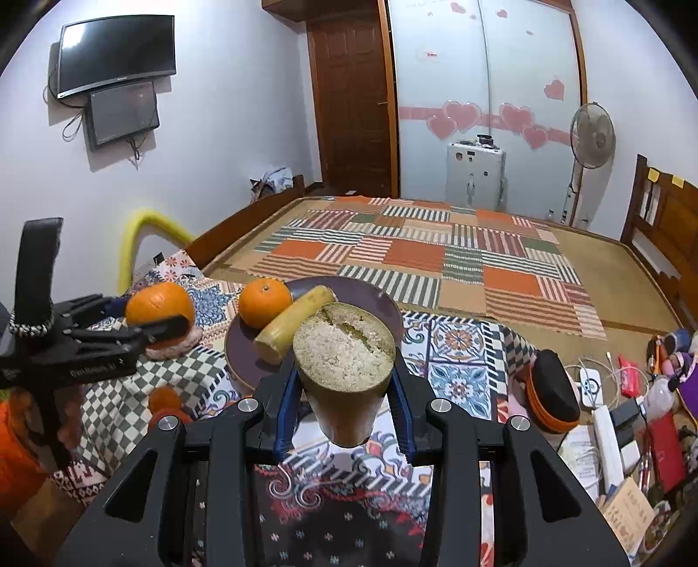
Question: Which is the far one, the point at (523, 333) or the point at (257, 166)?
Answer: the point at (257, 166)

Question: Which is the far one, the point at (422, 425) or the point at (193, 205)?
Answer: the point at (193, 205)

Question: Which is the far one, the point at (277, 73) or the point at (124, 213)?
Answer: the point at (277, 73)

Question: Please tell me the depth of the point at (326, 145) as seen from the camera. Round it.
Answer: 259 cm

